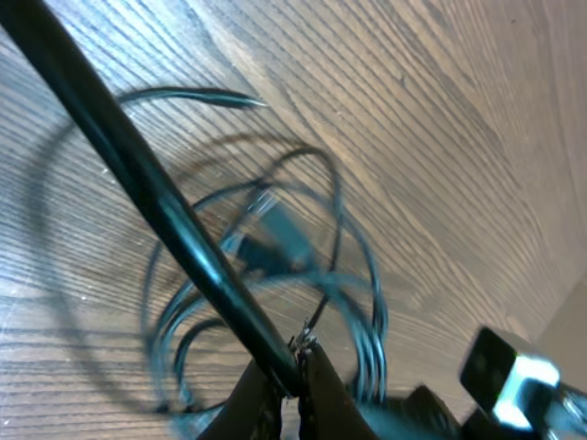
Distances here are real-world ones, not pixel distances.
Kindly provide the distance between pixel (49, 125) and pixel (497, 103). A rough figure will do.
36 centimetres
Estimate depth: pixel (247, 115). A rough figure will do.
23 centimetres
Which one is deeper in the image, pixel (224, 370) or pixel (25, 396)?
Pixel (224, 370)
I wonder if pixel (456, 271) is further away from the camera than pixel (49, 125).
Yep
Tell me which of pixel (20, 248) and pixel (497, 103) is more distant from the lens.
Pixel (497, 103)
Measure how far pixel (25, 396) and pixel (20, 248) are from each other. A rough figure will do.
9 centimetres
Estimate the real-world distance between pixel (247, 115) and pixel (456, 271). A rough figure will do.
34 centimetres
